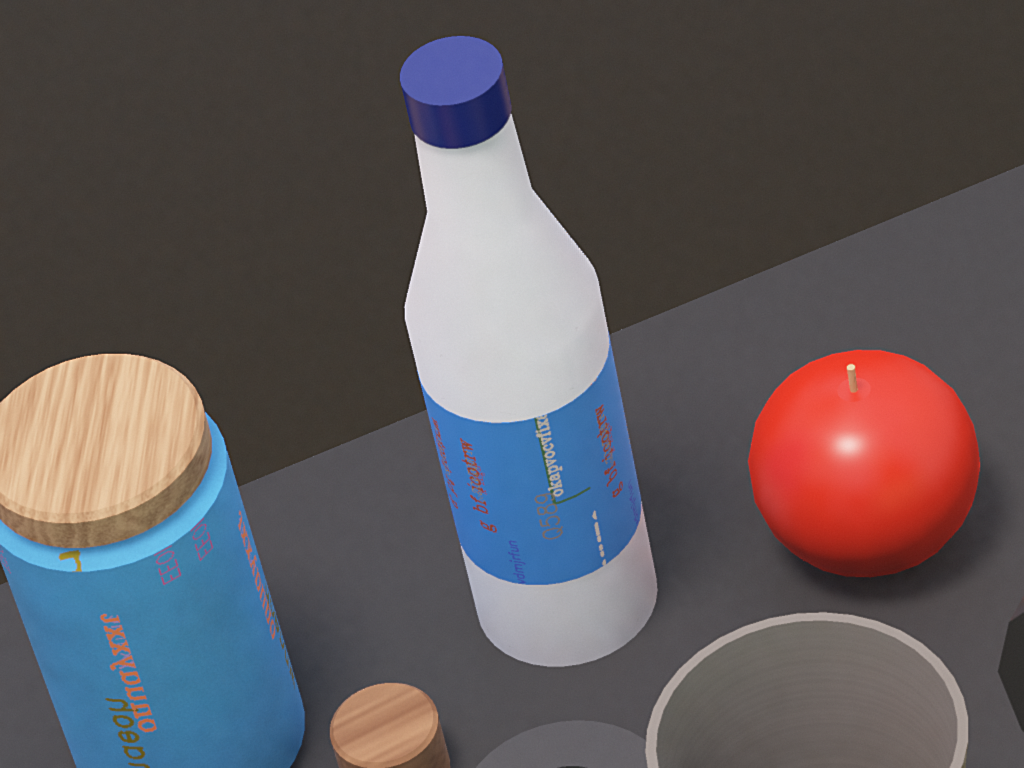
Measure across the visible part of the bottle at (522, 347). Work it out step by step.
Physical size ~ 5.9 cm
Edge pixels: (418, 373), (606, 328)
Apparent size = sqrt((606 - 418)**2 + (373 - 328)**2) = 193 px
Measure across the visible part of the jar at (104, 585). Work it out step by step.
Physical size ~ 7.4 cm
Edge pixels: (19, 612), (253, 541)
Apparent size = sqrt((253 - 19)**2 + (612 - 541)**2) = 245 px
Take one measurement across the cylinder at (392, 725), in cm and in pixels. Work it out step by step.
Physical size ~ 3.5 cm
Edge pixels: (330, 725), (440, 725)
Apparent size = 440 - 330 = 110 px
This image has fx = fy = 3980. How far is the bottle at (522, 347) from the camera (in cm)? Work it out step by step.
Depth = focal length * physical size / apparent size = 3980 * 5.9 / 193 = 121.7 cm
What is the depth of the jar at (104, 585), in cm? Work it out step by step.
Depth = focal length * physical size / apparent size = 3980 * 7.4 / 245 = 120.2 cm
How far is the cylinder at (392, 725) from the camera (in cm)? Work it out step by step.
Depth = focal length * physical size / apparent size = 3980 * 3.5 / 110 = 126.6 cm
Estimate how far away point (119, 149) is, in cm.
172.8
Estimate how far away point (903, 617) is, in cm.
128.3
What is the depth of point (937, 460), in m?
1.255
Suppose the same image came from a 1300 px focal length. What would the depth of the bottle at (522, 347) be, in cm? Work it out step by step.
Depth = focal length * physical size / apparent size = 1300 * 5.9 / 193 = 39.7 cm
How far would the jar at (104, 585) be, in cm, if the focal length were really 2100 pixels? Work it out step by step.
Depth = focal length * physical size / apparent size = 2100 * 7.4 / 245 = 63.4 cm
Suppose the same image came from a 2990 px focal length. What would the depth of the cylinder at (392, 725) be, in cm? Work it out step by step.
Depth = focal length * physical size / apparent size = 2990 * 3.5 / 110 = 95.1 cm
